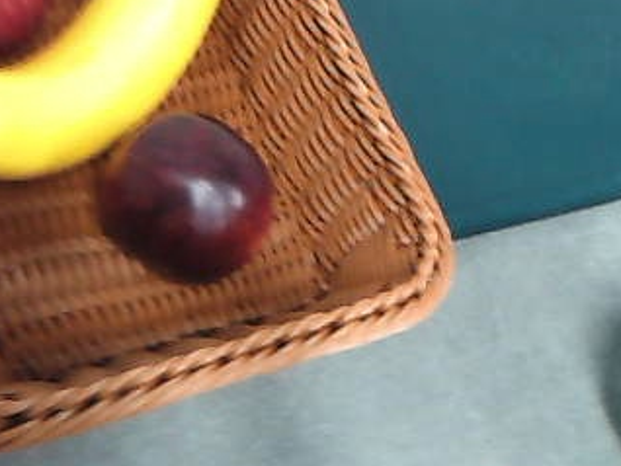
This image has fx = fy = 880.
Is the surface at (x=43, y=153) nearer to the point the photo was taken from than the surface at (x=485, y=30)?
Answer:
Yes.
Length of the straight line joining the surface at (x=14, y=429) and the surface at (x=43, y=153), in inches?
Answer:
4.2 in or so.
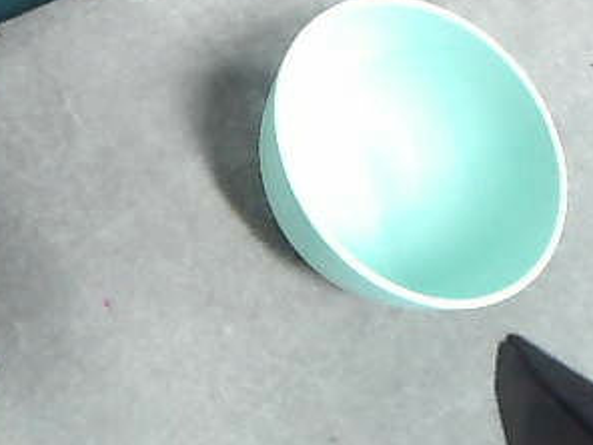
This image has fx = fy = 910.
Is the surface at (x=431, y=285) nearer to the point the photo was taken from than the surface at (x=517, y=385)?
Answer:
No.
Length of the straight line joining the surface at (x=485, y=439) and the surface at (x=155, y=219), in inches?
Answer:
6.1 in or so.
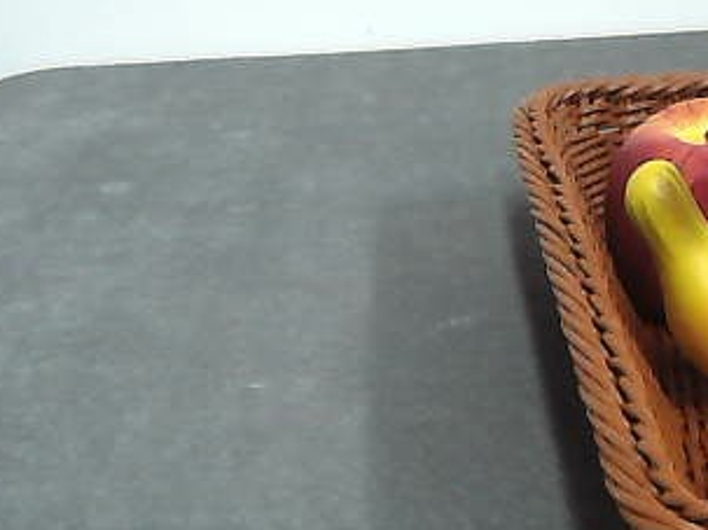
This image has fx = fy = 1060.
Is the surface at (x=636, y=472) nearer to the point the photo was taken from than the surface at (x=246, y=73)?
Answer:
Yes.
Length of the straight line joining the surface at (x=31, y=143) and the surface at (x=162, y=143), in inches?
Answer:
3.1 in or so.
